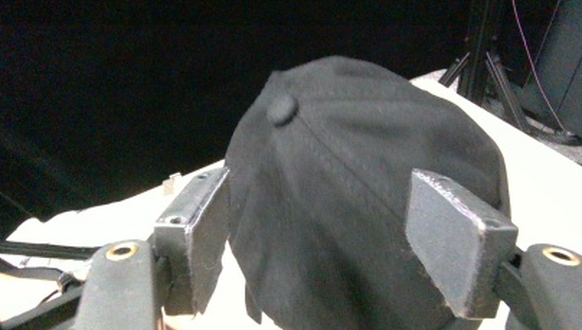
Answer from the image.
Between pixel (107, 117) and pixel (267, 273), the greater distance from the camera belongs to pixel (107, 117).
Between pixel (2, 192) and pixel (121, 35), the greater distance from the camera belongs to pixel (2, 192).
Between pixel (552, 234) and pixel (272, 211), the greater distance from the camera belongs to pixel (552, 234).
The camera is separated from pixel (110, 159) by 1157 mm.
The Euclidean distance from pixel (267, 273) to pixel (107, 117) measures 1099 mm.
